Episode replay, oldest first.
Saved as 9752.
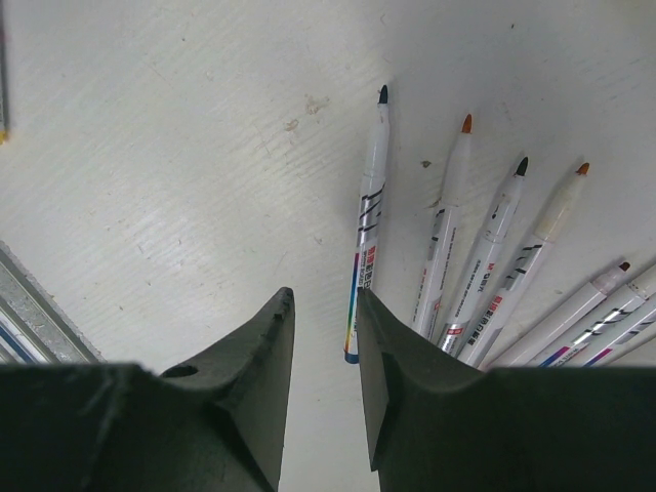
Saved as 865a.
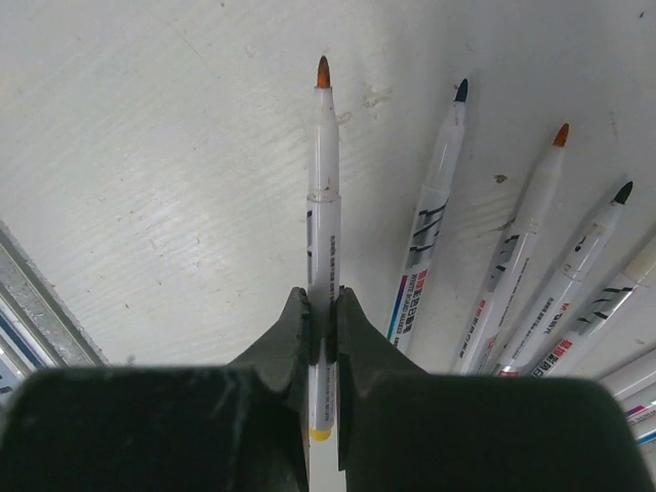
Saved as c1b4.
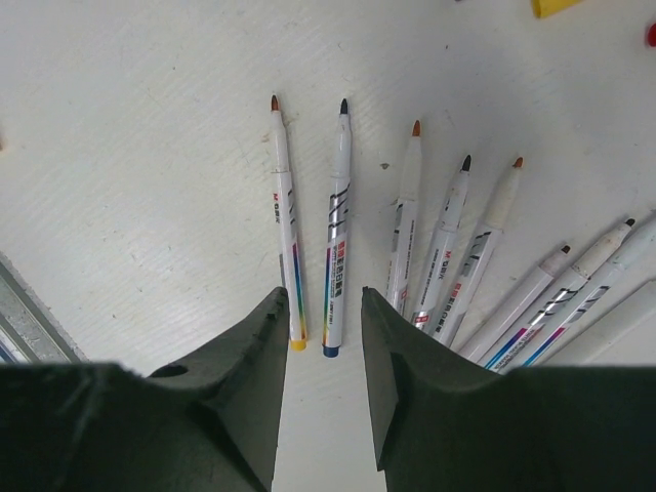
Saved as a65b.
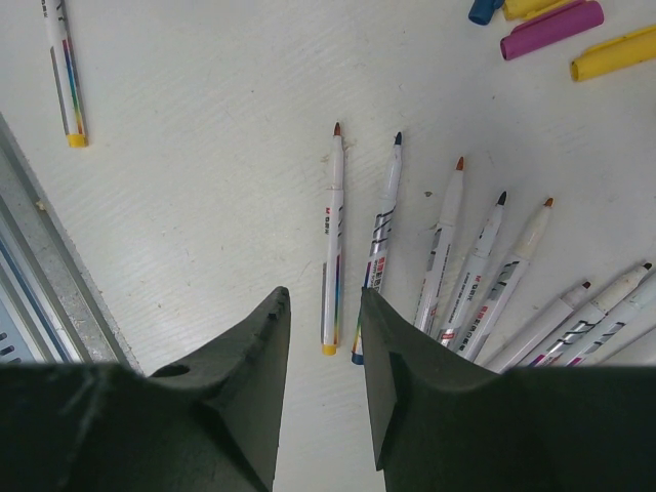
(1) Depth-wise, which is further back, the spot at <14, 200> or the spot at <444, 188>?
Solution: the spot at <14, 200>
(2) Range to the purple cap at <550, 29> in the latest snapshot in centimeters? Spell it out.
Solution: eighteen centimetres
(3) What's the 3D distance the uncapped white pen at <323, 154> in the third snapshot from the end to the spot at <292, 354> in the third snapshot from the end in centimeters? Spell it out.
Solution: five centimetres
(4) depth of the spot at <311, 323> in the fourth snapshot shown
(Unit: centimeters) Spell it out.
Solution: twenty-five centimetres
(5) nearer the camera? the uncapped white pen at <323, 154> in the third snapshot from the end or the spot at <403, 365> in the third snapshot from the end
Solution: the spot at <403, 365> in the third snapshot from the end
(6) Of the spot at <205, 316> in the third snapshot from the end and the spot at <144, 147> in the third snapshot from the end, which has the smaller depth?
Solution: the spot at <144, 147> in the third snapshot from the end
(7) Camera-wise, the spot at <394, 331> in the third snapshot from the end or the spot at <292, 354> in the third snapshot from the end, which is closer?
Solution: the spot at <292, 354> in the third snapshot from the end
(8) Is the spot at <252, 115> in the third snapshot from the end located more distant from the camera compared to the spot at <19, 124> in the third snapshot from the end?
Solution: no
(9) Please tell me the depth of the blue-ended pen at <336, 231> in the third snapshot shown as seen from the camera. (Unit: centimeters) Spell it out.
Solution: twenty centimetres
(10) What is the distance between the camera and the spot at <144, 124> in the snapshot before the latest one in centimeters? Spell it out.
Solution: twenty-one centimetres
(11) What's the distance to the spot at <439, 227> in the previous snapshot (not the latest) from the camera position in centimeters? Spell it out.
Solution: nineteen centimetres
